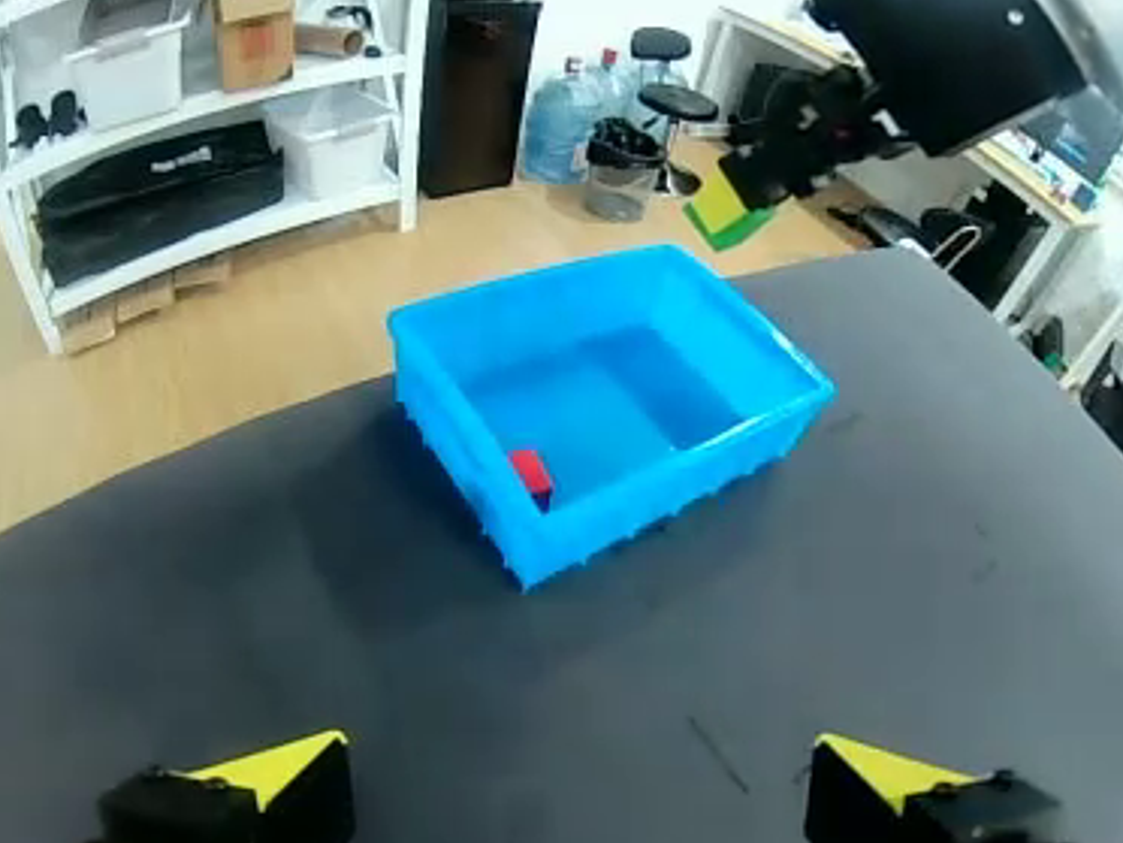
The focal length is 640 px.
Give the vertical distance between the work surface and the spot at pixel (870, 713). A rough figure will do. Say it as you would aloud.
zero inches
